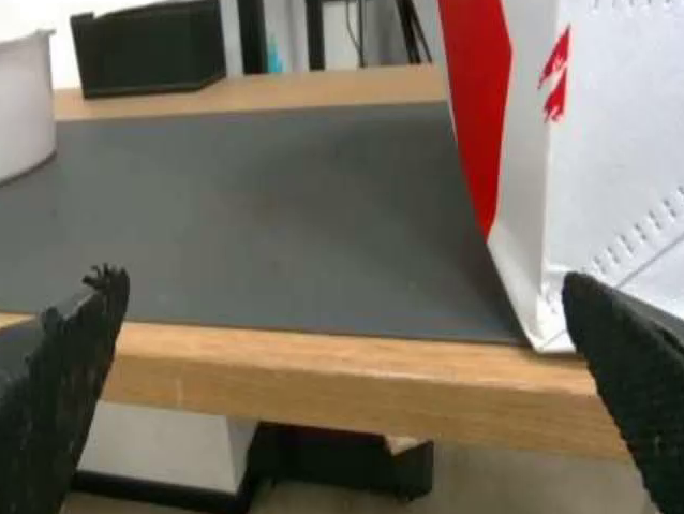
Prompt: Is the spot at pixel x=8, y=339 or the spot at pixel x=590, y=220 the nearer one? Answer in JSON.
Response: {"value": "spot at pixel x=8, y=339"}

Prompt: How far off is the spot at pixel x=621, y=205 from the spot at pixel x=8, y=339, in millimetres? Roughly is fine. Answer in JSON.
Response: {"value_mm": 201}

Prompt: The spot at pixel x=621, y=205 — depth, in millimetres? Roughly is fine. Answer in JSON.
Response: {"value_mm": 202}

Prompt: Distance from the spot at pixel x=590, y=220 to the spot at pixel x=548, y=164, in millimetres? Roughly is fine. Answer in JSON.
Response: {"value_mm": 23}

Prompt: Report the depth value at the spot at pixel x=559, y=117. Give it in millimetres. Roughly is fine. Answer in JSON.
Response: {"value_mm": 199}

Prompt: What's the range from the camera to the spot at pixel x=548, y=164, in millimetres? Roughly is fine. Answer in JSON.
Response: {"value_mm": 205}

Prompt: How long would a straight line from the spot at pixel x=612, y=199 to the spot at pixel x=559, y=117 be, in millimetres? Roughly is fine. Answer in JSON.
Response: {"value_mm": 31}

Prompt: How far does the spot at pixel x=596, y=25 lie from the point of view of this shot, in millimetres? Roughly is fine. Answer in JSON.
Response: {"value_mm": 186}

